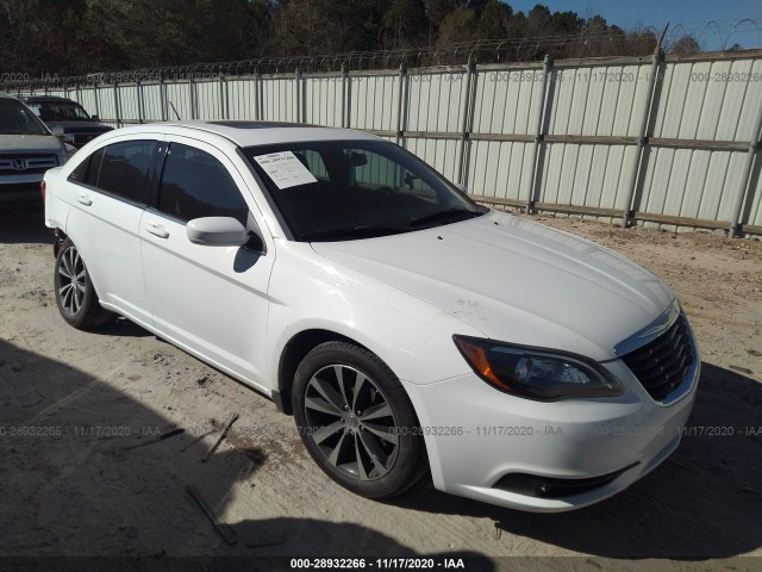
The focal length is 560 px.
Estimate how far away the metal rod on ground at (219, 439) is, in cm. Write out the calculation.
Edges: (237, 413), (204, 463)
Physical size ≈ 34.2 cm
Size in the image = √((237 - 204)² + (463 - 413)²) = 60 px
Depth = focal length · physical size / size in the image = 560 · 34.2 / 60 = 319.2 cm
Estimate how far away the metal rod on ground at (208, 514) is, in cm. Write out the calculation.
Edges: (186, 485), (235, 544)
Physical size ≈ 35.3 cm
Size in the image = √((235 - 186)² + (544 - 485)²) = 77 px
Depth = focal length · physical size / size in the image = 560 · 35.3 / 77 = 256.7 cm
